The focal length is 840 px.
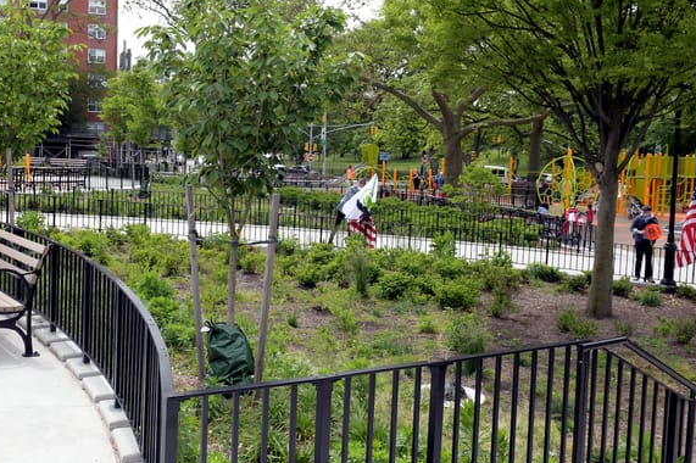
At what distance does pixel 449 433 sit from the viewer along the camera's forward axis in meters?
6.77

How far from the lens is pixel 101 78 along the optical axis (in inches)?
2570

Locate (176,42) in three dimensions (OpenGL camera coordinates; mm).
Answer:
(-1437, 1584, -6900)

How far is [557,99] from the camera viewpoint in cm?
1523

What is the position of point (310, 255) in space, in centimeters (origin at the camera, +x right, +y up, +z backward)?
(-69, -43, -1513)

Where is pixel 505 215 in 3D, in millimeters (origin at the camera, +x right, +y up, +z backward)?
(4723, 506, -25684)

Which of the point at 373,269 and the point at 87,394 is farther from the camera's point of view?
the point at 373,269

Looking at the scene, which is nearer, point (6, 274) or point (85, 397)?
point (85, 397)

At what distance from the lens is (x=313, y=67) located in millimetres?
6762

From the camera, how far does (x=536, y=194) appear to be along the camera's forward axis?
1369 inches

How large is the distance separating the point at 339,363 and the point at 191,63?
12.3ft

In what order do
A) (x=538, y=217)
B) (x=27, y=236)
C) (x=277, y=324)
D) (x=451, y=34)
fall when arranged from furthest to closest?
1. (x=538, y=217)
2. (x=451, y=34)
3. (x=277, y=324)
4. (x=27, y=236)

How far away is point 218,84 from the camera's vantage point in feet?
21.5

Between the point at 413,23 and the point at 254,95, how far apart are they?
25.2 feet

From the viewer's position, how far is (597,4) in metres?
12.1

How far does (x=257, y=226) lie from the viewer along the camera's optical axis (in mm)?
23070

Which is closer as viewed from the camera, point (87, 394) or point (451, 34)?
point (87, 394)

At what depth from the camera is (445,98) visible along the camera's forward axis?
31803 mm

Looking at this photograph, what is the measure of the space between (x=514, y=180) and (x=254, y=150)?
130 feet

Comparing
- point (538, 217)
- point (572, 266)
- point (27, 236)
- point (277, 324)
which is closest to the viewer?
point (27, 236)

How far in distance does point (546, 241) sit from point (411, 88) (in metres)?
16.9

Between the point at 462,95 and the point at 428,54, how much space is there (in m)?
2.85

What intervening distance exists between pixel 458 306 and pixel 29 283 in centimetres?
729
